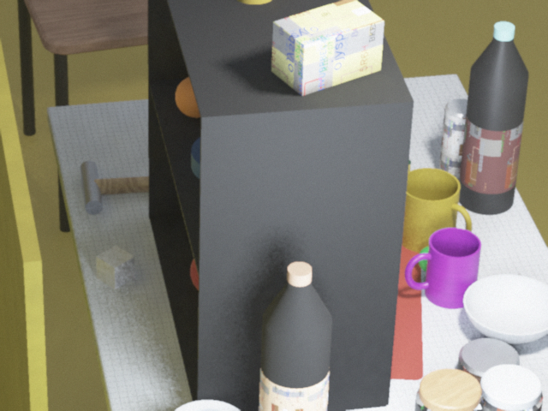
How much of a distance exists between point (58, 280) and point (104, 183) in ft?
3.34

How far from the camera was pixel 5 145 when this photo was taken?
246.7 centimetres

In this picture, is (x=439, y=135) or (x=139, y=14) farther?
(x=139, y=14)

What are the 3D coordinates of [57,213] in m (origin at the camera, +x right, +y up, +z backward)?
(-0.458, -0.017, -4.370)

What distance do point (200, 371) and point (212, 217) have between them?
0.25 metres

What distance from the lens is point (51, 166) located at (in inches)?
177.73

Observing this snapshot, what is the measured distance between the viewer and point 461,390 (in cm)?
265.4

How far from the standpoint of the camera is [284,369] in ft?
8.49

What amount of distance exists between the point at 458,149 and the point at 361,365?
56.8 cm

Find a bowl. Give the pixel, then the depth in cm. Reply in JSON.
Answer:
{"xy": [509, 307], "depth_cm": 299.7}

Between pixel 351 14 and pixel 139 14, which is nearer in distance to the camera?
pixel 351 14

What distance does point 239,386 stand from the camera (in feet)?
9.01

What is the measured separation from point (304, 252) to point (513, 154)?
2.031 ft

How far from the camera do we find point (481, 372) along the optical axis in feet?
9.28

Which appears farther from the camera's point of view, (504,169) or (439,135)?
(439,135)

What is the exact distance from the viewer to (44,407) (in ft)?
7.88

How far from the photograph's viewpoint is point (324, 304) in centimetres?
258.7

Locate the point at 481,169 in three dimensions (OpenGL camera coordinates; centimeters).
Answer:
(31.7, 5.6, -315.1)
